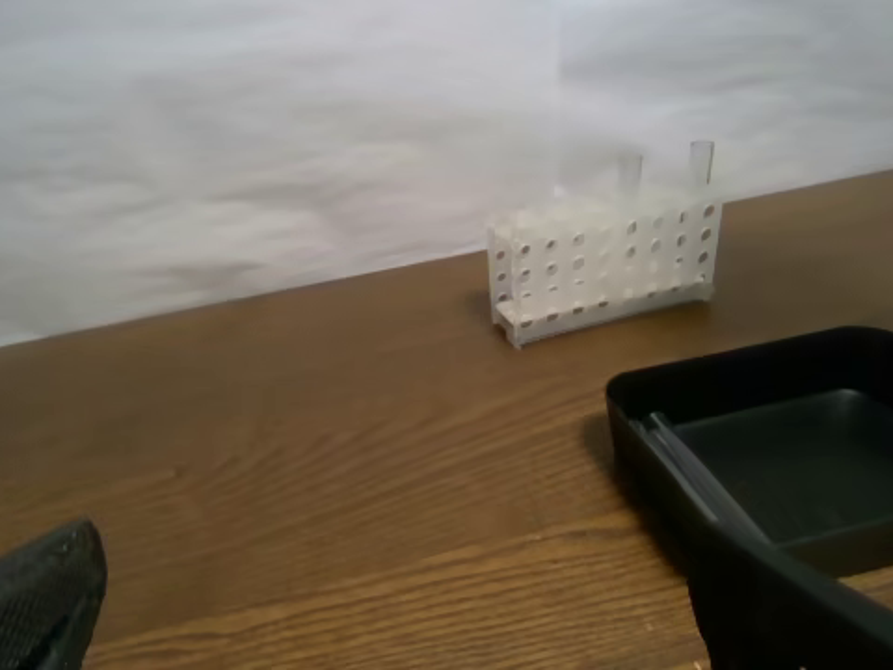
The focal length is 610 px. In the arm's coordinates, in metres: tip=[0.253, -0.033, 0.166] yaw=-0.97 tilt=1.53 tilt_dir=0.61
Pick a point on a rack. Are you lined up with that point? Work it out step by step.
Rack: at (607, 270)
Going straight down, the gripper lands: below the picture
Gap right in the picture: about 0.125 m
Gap up in the picture: about 0.376 m
Picture right, in the arm's axes = (cos(yaw), sin(yaw)) = (cos(-0.97), sin(-0.97)) = (0.565, -0.825)
Picture up, in the arm's axes = (-sin(yaw), cos(yaw)) = (0.825, 0.565)
Move = gap right * picture right + gap up * picture up = 0.125 * (0.565, -0.825) + 0.376 * (0.825, 0.565) = (0.381, 0.109) m
Goal = tip + move = (0.253, -0.033) + (0.381, 0.109) = (0.634, 0.076) m
Distance to move = sqrt(0.381^2 + 0.109^2) = 0.396 m
Lined up (within 0.02 m)? 0.396 >= 0.02, so no
